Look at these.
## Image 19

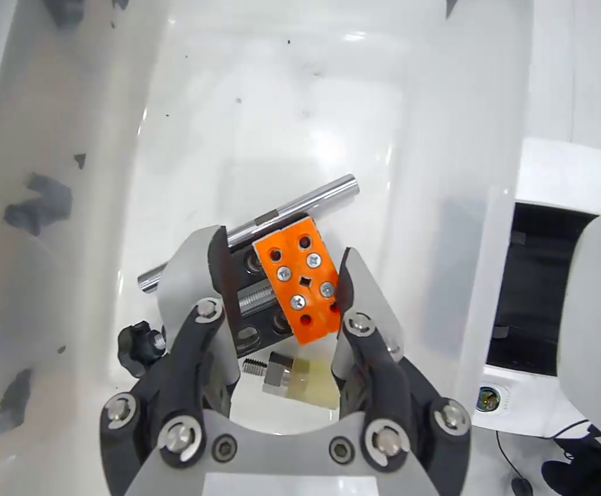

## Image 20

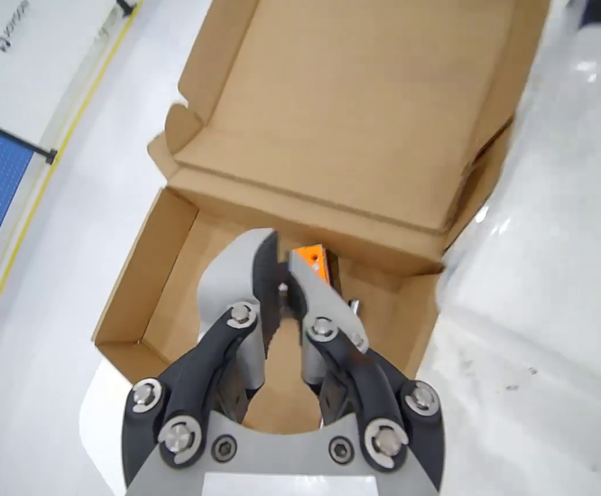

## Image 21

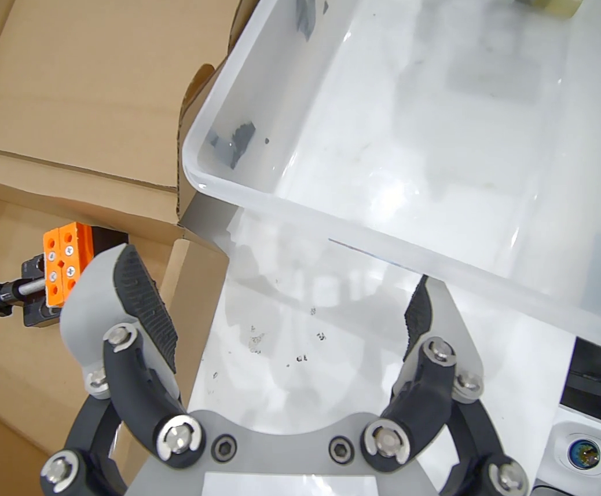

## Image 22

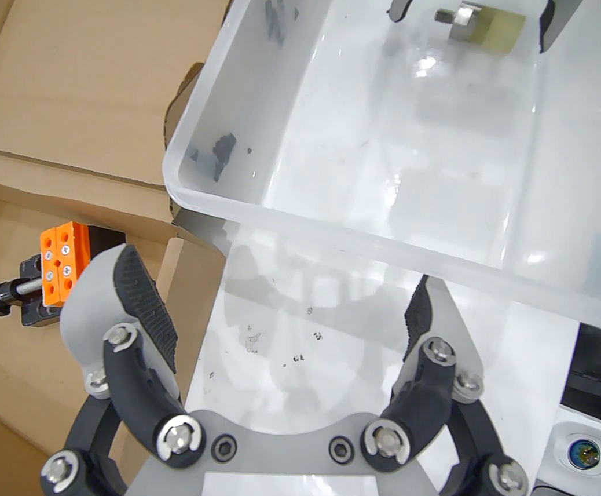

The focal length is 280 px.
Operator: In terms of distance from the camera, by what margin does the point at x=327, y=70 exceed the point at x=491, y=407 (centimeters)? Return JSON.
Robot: {"estimate_cm": 5.7}
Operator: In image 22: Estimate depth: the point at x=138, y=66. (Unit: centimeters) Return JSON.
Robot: {"estimate_cm": 20.3}
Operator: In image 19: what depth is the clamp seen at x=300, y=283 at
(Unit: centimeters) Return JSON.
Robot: {"estimate_cm": 13.2}
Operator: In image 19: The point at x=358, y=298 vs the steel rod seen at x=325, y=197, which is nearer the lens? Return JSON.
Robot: {"estimate": "point at x=358, y=298"}
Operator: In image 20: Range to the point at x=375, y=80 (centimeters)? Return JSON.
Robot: {"estimate_cm": 27.5}
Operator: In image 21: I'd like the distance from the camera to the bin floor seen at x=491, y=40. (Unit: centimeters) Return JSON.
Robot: {"estimate_cm": 21.8}
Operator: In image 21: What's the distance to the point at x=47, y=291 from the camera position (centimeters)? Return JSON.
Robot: {"estimate_cm": 17.5}
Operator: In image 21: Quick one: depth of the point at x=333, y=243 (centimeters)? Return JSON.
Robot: {"estimate_cm": 20.5}
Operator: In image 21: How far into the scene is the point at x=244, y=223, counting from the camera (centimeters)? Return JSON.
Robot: {"estimate_cm": 21.5}
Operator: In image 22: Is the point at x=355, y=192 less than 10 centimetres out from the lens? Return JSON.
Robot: {"estimate": false}
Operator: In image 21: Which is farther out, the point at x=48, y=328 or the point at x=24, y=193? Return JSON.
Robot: {"estimate": "point at x=48, y=328"}
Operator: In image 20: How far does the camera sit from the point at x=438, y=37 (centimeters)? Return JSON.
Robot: {"estimate_cm": 25.7}
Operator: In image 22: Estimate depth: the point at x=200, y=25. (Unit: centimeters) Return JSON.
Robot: {"estimate_cm": 19.6}
